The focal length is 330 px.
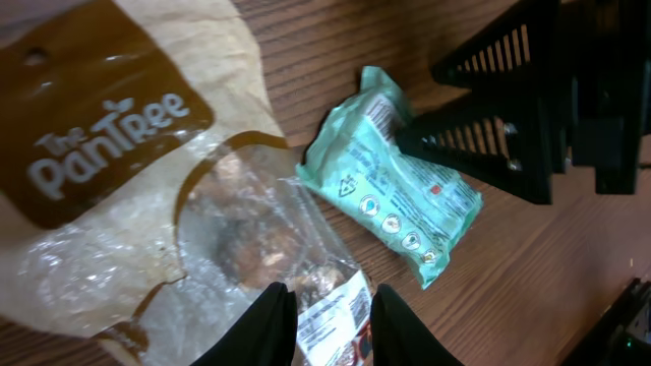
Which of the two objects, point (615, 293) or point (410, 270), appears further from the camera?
point (615, 293)

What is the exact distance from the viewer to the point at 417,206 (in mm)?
206

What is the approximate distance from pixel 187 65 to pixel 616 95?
162 millimetres

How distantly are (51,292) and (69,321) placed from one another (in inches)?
0.57

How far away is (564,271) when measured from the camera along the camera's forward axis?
378mm

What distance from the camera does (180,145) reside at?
0.132m

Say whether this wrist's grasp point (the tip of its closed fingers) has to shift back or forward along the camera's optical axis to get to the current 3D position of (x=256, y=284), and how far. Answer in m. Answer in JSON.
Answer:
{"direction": "forward", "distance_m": 0.058}

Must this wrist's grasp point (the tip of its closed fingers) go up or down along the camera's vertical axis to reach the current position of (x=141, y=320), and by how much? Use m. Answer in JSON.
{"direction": "down", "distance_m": 0.022}

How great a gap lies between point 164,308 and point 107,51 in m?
0.103

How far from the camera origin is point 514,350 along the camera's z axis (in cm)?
34.1

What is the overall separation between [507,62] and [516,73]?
0.081 m

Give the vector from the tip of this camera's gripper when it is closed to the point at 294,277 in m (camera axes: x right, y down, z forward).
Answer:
(-0.015, 0.012, 0.068)

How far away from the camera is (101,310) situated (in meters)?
0.125

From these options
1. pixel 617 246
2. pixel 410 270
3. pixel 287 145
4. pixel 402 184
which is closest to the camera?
pixel 287 145

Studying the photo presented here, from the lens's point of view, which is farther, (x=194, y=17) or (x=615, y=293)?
(x=615, y=293)

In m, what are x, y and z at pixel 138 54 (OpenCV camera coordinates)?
(-0.071, -0.049, 0.124)

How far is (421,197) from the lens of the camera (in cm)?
21.0

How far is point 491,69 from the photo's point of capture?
0.215 meters

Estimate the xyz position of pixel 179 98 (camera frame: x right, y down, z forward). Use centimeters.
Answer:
(-5.8, -3.4, 13.1)

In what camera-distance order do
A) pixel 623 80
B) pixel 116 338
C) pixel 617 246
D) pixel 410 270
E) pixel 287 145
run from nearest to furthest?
pixel 623 80 → pixel 116 338 → pixel 287 145 → pixel 410 270 → pixel 617 246

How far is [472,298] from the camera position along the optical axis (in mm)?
289

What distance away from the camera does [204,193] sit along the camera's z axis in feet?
0.457

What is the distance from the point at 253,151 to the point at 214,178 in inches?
0.82

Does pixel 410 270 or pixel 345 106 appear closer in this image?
pixel 345 106

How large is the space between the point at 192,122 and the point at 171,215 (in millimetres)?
39

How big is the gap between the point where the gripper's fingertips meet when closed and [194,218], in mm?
73

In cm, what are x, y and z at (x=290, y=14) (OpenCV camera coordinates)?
(-1.9, -8.8, 17.2)
